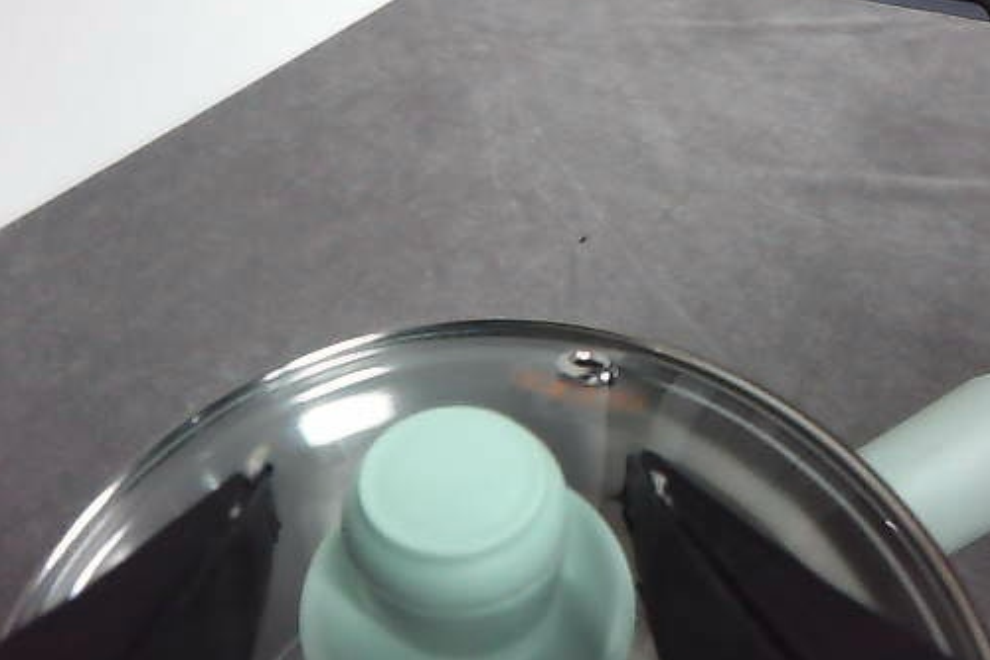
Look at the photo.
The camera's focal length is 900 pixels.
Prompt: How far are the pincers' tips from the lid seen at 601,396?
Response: 3 inches

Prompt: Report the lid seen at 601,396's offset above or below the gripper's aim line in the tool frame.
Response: down 1 inch

